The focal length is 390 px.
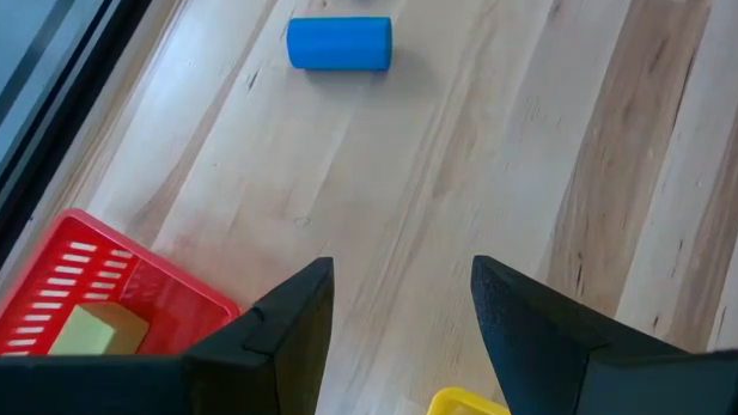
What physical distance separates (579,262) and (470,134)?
95mm

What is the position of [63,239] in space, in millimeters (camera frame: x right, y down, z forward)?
(-160, 17, 203)

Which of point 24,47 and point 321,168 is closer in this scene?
point 321,168

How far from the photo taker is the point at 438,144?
23.7 cm

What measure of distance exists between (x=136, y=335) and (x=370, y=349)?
139 millimetres

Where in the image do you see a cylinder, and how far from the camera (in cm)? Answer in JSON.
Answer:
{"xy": [340, 43], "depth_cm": 23.2}

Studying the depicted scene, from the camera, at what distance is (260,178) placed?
9.82 inches

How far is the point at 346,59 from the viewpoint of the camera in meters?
0.237

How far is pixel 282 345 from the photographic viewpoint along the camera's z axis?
0.062 metres

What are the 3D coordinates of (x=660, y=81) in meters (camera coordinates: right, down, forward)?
(0.173, -0.074, 0.226)

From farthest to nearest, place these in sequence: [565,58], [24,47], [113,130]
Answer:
[24,47]
[113,130]
[565,58]

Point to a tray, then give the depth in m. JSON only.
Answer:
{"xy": [101, 288], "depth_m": 0.232}

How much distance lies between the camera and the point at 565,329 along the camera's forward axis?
65 millimetres

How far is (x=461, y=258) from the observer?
0.725 ft

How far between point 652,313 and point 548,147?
105 millimetres

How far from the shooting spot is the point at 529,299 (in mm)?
77

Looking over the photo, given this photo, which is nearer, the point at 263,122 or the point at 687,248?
the point at 687,248

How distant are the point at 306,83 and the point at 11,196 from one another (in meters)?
0.209

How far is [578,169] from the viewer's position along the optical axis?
222 millimetres
